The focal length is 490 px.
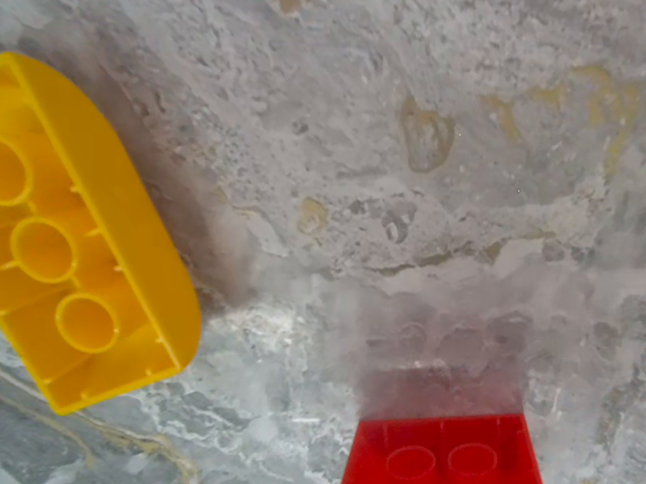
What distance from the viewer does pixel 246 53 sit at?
0.414 feet

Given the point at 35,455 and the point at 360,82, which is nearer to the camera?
the point at 360,82

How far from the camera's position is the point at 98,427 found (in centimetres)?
15.7

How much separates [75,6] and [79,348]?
7.0 cm

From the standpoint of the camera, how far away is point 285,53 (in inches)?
4.89

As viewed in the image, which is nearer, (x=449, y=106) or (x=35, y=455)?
(x=449, y=106)

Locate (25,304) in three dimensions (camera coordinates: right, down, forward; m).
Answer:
(-0.061, 0.014, 0.128)

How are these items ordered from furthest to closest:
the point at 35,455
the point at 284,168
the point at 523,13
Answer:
1. the point at 35,455
2. the point at 284,168
3. the point at 523,13

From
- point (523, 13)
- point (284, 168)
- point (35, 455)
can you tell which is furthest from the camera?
point (35, 455)

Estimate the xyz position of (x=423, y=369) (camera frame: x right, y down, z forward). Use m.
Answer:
(0.028, 0.033, 0.132)

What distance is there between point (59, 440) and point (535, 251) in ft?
0.470

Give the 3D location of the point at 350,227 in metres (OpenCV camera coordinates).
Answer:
(0.008, -0.003, 0.129)

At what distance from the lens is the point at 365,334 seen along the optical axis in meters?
0.134

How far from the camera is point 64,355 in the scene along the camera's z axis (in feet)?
0.426

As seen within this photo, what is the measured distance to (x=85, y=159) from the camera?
11.9cm

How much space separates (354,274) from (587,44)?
77mm

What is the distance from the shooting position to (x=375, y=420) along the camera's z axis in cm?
13.8

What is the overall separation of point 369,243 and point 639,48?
0.256ft

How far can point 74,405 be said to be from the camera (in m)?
0.127

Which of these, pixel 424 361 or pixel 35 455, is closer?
pixel 424 361

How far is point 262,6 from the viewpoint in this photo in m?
0.123

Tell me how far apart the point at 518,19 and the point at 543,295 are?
0.063m

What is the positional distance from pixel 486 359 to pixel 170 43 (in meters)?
0.104
